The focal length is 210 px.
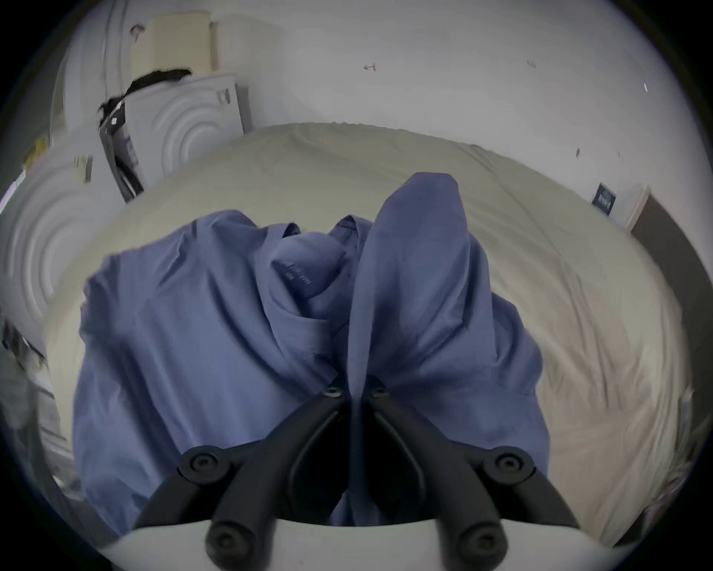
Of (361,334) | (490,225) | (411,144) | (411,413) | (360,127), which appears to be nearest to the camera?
(411,413)

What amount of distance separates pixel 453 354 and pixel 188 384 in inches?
6.46

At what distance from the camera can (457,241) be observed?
11.4 centimetres

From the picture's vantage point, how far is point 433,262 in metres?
0.111

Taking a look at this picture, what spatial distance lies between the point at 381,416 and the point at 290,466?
0.126ft

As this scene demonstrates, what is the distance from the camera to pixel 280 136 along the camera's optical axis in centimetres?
49.0

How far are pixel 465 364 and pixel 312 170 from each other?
12.58 inches

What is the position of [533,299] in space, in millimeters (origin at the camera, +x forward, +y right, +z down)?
(154, 167, 12)

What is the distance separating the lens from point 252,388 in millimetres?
99

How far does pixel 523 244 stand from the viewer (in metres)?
0.208

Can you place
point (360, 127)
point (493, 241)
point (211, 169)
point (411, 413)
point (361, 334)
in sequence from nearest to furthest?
1. point (411, 413)
2. point (361, 334)
3. point (493, 241)
4. point (211, 169)
5. point (360, 127)

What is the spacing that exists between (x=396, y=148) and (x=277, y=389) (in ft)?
1.685

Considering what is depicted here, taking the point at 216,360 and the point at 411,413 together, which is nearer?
the point at 411,413

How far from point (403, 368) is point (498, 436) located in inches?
2.98

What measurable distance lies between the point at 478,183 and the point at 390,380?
0.390m

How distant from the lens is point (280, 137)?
490 millimetres

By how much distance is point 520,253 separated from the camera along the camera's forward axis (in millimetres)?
195

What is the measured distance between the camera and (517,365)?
0.348 ft

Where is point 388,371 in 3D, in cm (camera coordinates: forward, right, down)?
(10.7, 1.7, 4.5)

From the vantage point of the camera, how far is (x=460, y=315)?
0.368 feet

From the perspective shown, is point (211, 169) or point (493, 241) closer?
point (493, 241)

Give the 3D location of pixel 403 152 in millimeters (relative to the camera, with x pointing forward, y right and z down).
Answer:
(399, 102, -294)

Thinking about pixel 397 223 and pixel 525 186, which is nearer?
pixel 397 223
